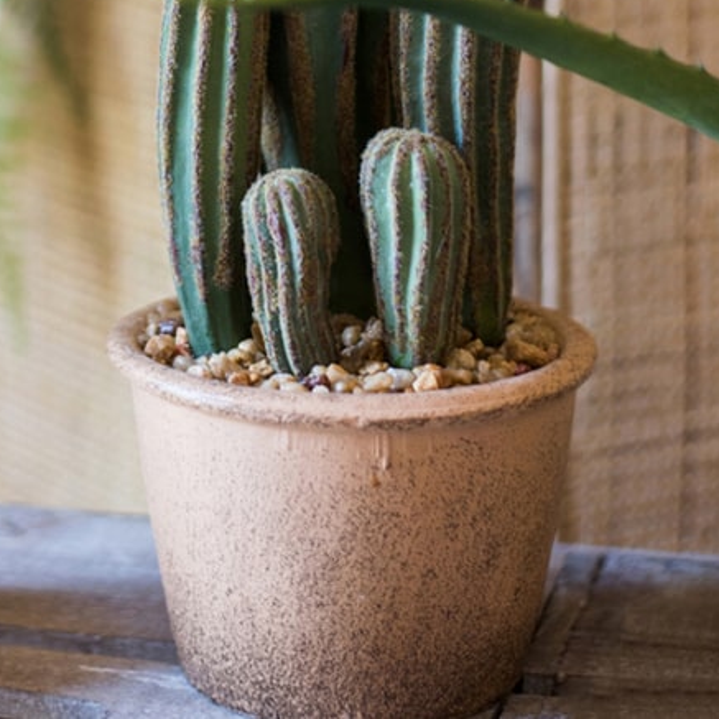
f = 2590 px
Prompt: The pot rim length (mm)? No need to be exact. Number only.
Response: 140

